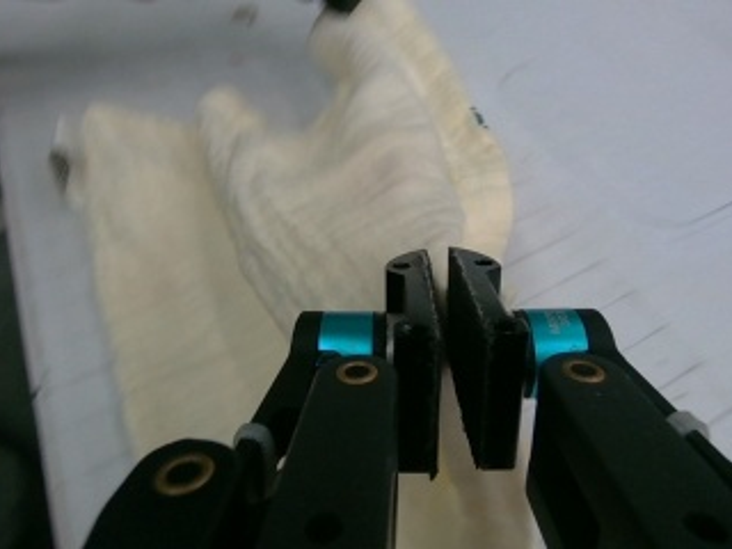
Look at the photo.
(1) When you look at this photo, can you tell me which of the two, the point at 76,131 or the point at 56,325, is positioned farther away from the camera that took it?
Solution: The point at 76,131.
(2) Distance of the point at 149,179 from camera < 62 centimetres?
Solution: Yes.
(3) does the point at 730,92 sit further than 10 centimetres away from the lens
Solution: Yes.
(4) The point at 85,229 is how far from the camera?
Solution: 25.0 centimetres.
(5) Say the depth of the point at 58,245.
Solution: 24.5 centimetres.
